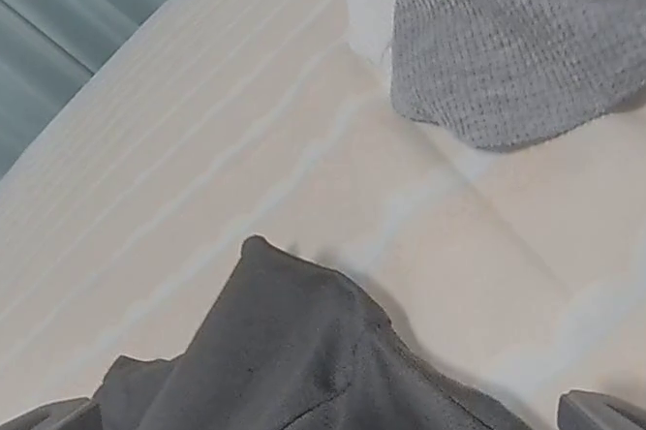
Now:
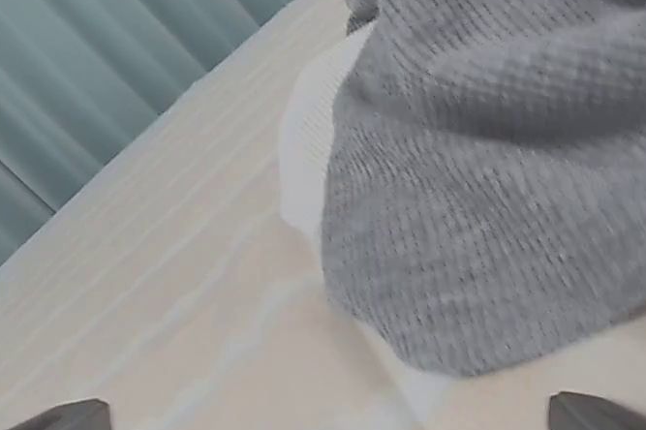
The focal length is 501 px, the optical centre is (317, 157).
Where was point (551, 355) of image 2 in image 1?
[565, 135]
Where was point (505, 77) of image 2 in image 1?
out of view
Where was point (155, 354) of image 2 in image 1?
[241, 166]
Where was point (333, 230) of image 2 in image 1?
[403, 49]
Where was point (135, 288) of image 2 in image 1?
[208, 120]
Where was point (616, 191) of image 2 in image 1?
[610, 17]
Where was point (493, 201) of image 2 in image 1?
[526, 22]
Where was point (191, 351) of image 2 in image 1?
[275, 158]
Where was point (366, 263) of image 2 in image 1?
[431, 71]
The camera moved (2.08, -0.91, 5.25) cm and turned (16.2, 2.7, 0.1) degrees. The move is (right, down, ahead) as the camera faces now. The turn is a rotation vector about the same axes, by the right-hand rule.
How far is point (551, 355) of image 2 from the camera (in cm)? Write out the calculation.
Same point in image 1: (565, 135)
Lens distortion: too large to triangulate
Estimated depth ≈ 10.8 cm
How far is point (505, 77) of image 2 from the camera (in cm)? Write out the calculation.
Same point in image 1: out of view, so can't triangulate
Estimated depth ≈ 10.4 cm
